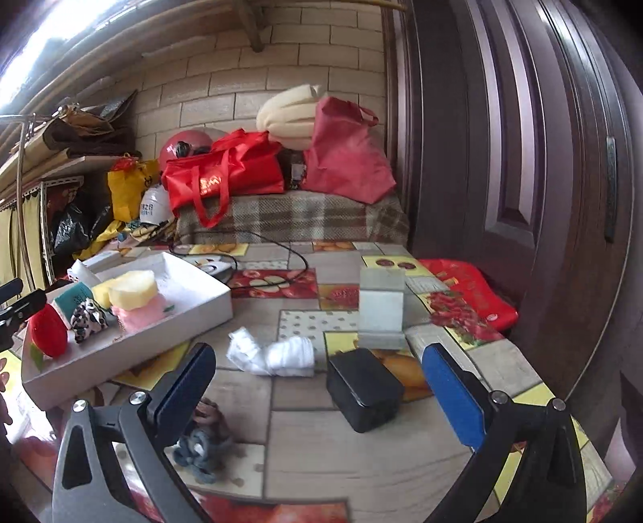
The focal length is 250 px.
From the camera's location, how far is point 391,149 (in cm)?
80.6

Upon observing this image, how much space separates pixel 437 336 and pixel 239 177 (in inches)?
25.21

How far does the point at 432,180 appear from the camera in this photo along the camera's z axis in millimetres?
663

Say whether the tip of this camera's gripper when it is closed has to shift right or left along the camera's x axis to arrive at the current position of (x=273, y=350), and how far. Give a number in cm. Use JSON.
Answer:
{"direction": "left", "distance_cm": 4.3}

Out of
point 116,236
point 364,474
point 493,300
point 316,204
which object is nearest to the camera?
point 364,474

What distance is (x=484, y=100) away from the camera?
1.593 feet

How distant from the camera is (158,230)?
760mm

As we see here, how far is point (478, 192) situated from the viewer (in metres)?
0.618

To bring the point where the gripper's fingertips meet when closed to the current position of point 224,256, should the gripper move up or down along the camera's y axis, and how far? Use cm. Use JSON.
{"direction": "up", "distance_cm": 7.5}

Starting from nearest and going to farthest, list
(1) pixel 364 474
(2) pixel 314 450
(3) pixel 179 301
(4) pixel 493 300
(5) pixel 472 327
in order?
(1) pixel 364 474, (2) pixel 314 450, (5) pixel 472 327, (3) pixel 179 301, (4) pixel 493 300

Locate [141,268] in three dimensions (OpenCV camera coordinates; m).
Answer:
(-0.337, -0.009, 0.387)

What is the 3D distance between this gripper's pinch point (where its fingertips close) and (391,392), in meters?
0.083

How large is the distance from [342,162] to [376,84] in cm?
61.1

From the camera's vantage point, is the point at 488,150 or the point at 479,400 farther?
the point at 488,150

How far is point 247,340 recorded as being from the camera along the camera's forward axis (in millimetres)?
216

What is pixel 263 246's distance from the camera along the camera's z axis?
610 millimetres

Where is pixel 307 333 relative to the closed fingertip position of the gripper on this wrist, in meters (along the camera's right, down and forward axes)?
(-0.014, 0.038, 0.168)

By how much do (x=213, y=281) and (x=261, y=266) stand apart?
0.592ft

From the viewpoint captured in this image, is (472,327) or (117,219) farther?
(117,219)

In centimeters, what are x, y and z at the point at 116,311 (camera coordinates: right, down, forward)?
(-25.5, 4.9, 23.3)

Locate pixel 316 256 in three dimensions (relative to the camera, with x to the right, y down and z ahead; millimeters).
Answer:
(-5, -37, 545)

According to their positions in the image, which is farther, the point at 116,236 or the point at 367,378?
the point at 116,236

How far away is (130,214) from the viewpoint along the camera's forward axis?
0.772m

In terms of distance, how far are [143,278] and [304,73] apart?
3.536 feet

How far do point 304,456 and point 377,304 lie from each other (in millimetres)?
198

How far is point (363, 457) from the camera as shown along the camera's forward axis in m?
0.144

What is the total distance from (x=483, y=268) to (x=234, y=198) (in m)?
0.773
